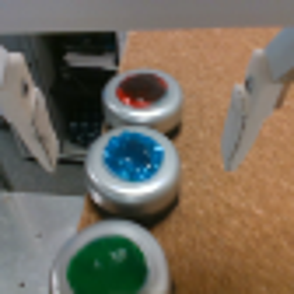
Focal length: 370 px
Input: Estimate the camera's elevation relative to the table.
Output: about 0.233 m
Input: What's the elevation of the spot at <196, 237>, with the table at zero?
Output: about 0.000 m
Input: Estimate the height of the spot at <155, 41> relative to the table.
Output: about 0.000 m
